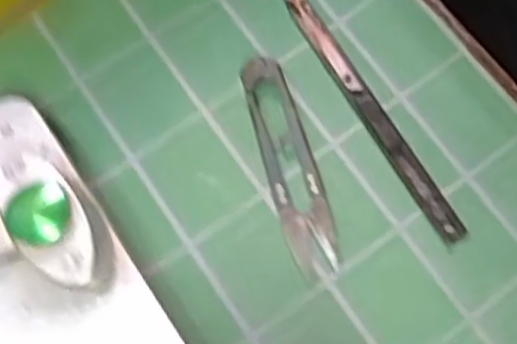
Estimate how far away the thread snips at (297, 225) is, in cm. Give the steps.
Opposite edges: (250, 59), (317, 277)
True size ~ 10.2 cm
Apparent size = sqrt((317 - 250)**2 + (277 - 59)**2) = 228 px
Focal length ~ 740 px
Depth = focal length * true size / apparent size = 740 * 10.2 / 228 = 33.1 cm
